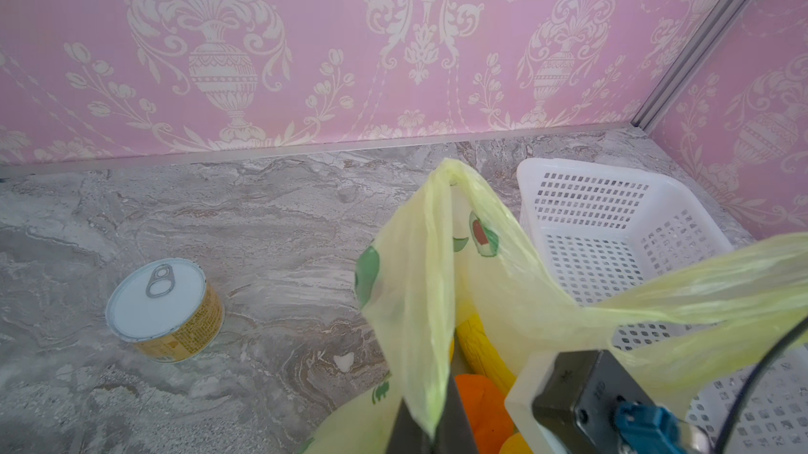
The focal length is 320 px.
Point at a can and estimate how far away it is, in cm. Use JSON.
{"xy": [166, 314], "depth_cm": 28.9}
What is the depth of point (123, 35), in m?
0.384
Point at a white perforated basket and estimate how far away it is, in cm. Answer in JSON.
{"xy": [616, 226], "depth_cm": 53.2}
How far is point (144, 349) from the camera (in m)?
0.289
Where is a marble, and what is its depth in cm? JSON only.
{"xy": [83, 412], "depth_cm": 28.4}
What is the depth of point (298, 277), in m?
0.395
